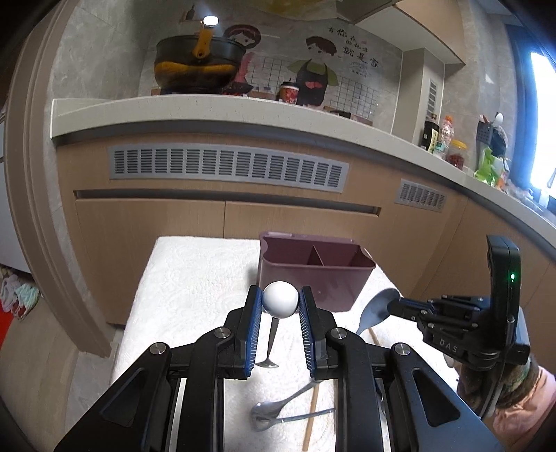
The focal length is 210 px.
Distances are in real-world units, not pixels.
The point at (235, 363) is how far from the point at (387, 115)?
134.1 cm.

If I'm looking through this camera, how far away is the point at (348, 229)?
59.5 cm.

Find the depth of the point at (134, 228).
45.9 cm.

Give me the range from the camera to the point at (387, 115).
98.1 cm.

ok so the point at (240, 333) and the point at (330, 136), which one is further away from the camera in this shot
The point at (330, 136).

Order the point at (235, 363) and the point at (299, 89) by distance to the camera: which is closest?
The point at (235, 363).

